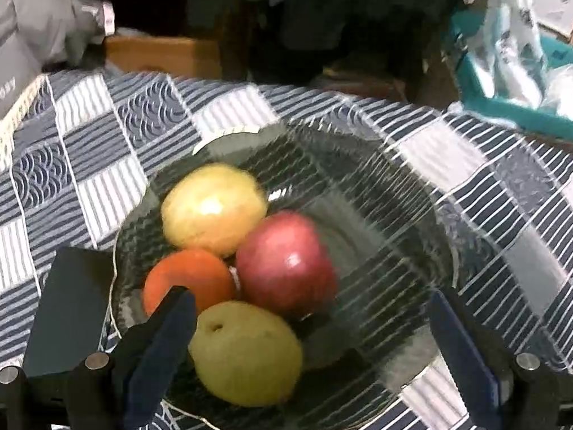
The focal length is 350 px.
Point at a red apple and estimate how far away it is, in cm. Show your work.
Pixel: (285, 264)
Opposite edges: (260, 222), (306, 314)
Apparent size = sqrt((306 - 260)^2 + (314 - 222)^2) = 103 px
Real size: about 6.6 cm
Distance from the camera = focal length * real size / apparent size = 350 * 6.6 / 103 = 22.4 cm
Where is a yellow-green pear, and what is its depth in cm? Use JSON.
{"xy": [248, 351], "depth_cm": 16.8}
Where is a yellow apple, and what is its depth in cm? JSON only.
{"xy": [212, 207], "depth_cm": 23.6}
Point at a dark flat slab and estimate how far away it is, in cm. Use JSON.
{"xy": [65, 312], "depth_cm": 22.1}
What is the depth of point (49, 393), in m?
0.055
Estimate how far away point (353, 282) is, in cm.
26.6
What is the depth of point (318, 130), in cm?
29.5
